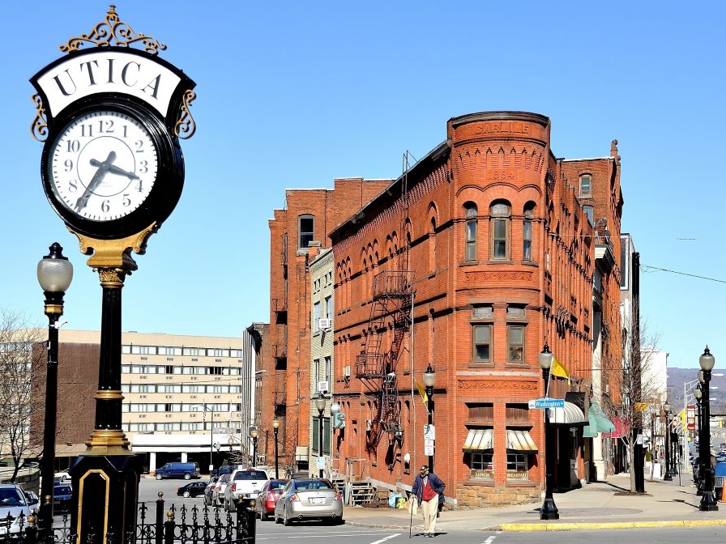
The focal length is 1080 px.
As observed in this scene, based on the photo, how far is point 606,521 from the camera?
2855 centimetres

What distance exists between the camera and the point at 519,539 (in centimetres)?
2488

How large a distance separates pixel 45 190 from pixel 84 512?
2851 mm

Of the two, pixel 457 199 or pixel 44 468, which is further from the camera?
pixel 457 199

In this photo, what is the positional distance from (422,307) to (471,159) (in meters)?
7.62

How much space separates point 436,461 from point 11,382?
2523 centimetres

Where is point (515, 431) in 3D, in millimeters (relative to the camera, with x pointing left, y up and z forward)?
(-5418, -5676, 38136)

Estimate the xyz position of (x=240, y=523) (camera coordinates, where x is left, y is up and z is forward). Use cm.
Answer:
(105, -215, 918)

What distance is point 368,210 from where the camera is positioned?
53.3 meters

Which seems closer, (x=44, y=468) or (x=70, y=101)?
(x=70, y=101)

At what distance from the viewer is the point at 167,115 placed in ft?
31.4

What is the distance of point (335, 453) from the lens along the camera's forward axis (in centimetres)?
6204

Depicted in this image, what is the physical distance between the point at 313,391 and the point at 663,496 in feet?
113

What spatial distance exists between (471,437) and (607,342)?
31.3 m

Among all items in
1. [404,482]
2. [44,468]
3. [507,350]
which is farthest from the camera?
[404,482]

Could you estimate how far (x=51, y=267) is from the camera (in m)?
12.1

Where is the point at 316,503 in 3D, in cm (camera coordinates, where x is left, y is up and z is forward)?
(144, -720, 3338)

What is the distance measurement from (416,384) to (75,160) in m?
35.3

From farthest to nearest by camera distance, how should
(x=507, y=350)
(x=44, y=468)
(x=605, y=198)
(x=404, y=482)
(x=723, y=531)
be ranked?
(x=605, y=198), (x=404, y=482), (x=507, y=350), (x=723, y=531), (x=44, y=468)

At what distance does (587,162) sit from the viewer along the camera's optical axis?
71756 mm

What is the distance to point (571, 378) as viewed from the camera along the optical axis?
4875 centimetres

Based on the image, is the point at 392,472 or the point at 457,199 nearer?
the point at 457,199

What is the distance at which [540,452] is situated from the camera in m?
38.3
